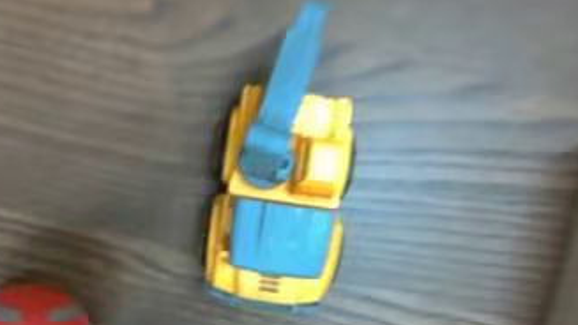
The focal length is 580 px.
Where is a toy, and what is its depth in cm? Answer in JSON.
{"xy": [276, 228], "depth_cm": 22.2}
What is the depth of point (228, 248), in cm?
23.0
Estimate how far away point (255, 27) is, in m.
0.294
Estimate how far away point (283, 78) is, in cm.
21.2
